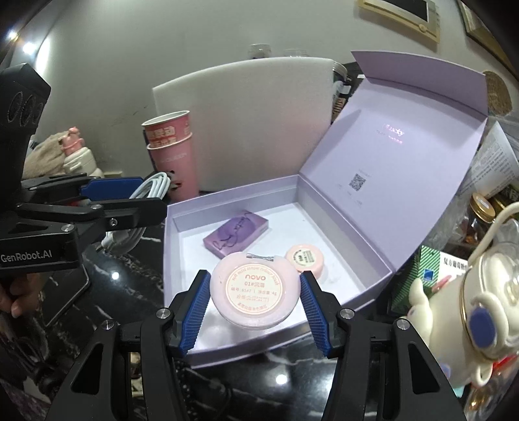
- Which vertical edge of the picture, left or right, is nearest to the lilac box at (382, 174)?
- Right
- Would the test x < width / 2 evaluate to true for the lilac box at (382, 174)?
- No
